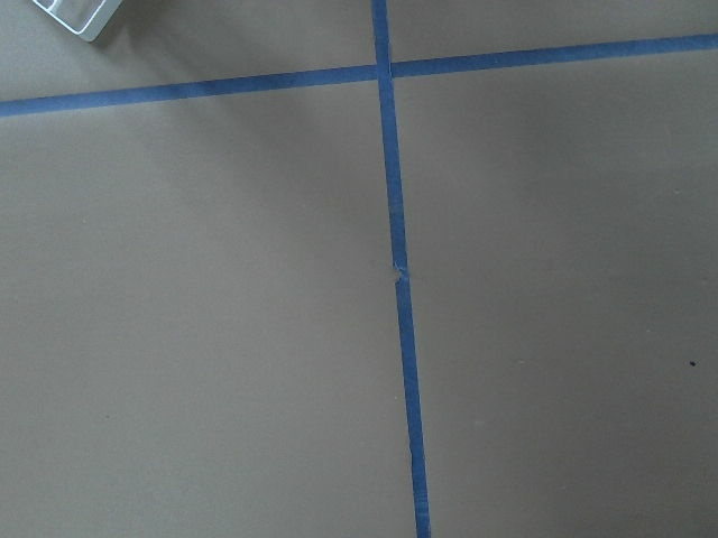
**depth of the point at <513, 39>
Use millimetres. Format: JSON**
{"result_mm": 342}

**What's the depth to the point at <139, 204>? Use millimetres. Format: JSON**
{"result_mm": 354}

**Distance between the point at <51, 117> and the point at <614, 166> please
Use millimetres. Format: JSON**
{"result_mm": 379}

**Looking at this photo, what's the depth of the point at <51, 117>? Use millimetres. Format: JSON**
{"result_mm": 349}

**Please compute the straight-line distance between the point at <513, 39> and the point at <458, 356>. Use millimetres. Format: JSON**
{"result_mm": 215}

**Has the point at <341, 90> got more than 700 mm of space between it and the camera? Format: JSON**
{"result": false}

